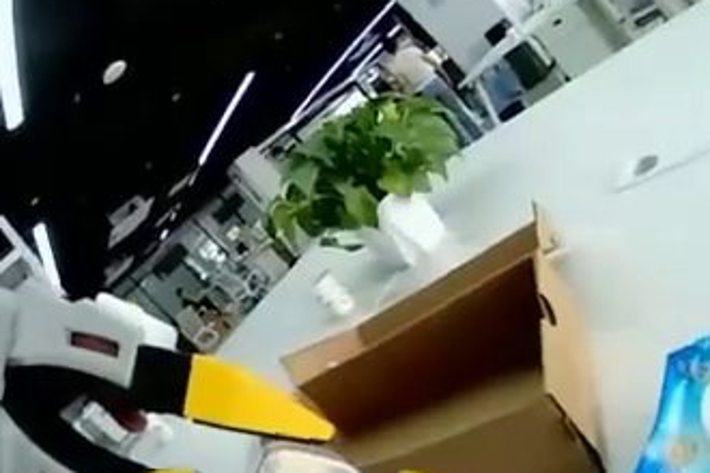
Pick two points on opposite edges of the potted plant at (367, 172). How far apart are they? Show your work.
Actual span ≈ 24.0 cm
Endpoints: (286, 159), (429, 182)
Apparent span = √((429 - 286)² + (182 - 159)²) = 145 px
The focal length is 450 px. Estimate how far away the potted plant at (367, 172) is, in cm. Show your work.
Distance from the camera = focal length · actual span / apparent span = 450 · 24.0 / 145 = 74.5 cm
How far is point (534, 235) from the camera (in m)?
0.44
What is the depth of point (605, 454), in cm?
21.3
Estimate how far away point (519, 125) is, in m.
0.97
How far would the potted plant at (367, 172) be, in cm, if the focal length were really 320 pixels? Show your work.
Distance from the camera = focal length · actual span / apparent span = 320 · 24.0 / 145 = 53.0 cm
